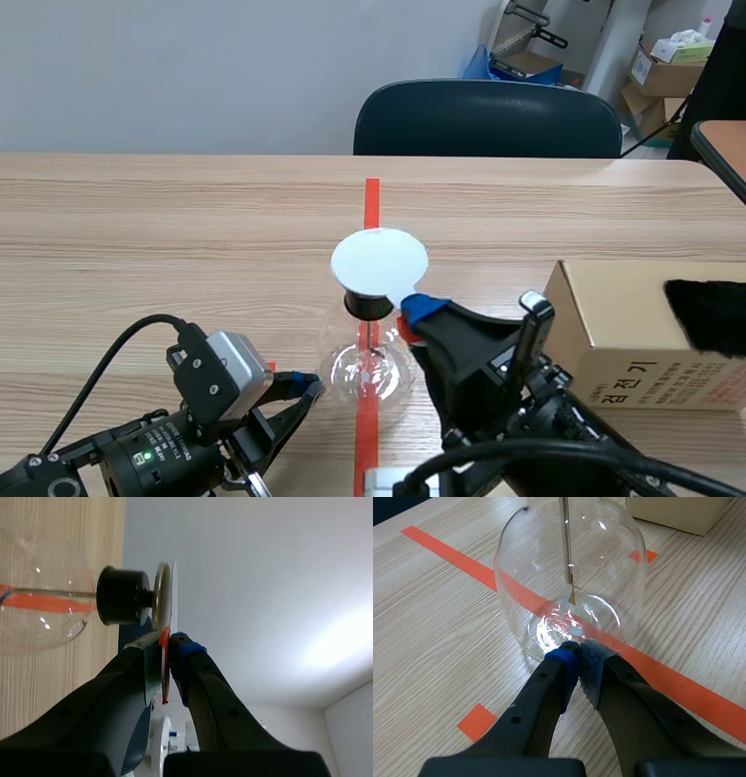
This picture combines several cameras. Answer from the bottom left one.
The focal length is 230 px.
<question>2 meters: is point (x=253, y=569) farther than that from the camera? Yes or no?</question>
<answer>No</answer>
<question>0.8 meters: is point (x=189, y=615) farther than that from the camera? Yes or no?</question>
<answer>Yes</answer>
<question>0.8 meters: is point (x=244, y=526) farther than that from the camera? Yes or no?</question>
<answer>Yes</answer>
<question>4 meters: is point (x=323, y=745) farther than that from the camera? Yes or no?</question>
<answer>No</answer>
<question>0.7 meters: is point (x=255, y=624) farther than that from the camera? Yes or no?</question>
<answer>Yes</answer>
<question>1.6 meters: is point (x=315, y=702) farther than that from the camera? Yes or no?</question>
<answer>Yes</answer>
